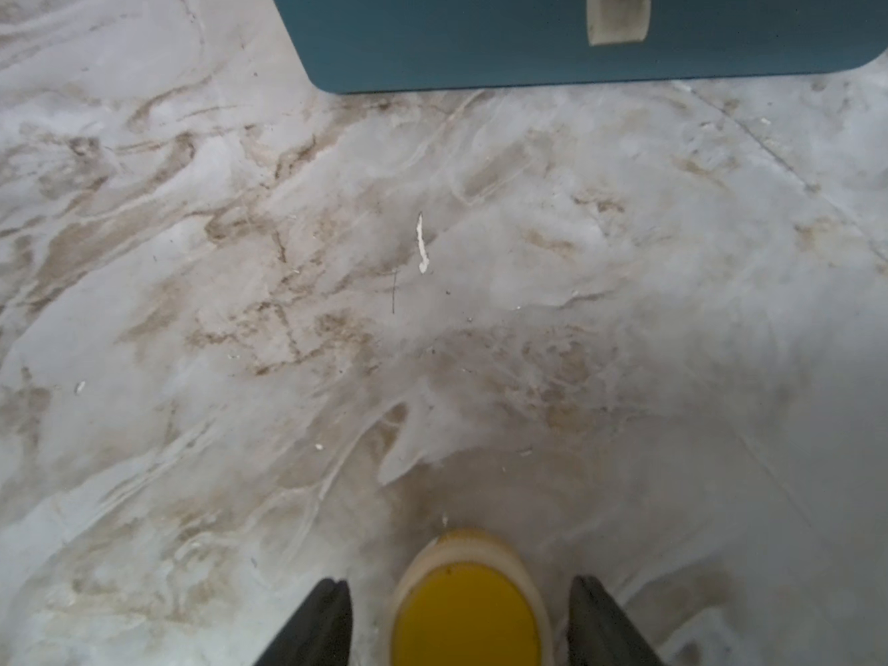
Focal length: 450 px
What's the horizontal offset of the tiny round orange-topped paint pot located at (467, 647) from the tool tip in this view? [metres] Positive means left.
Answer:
-0.001
